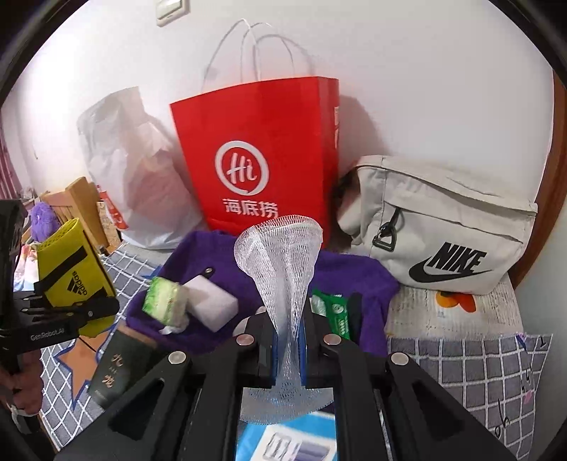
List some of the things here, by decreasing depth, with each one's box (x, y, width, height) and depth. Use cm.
1. purple cloth bag: [126, 231, 273, 125]; 30.9 cm
2. green snack packet: [311, 289, 39, 51]; 27.0 cm
3. red paper bag: [171, 77, 168, 164]; 26.5 cm
4. white plastic bag: [77, 87, 125, 162]; 26.4 cm
5. white soap bar: [184, 275, 54, 57]; 26.1 cm
6. beige nike bag: [339, 155, 198, 140]; 23.8 cm

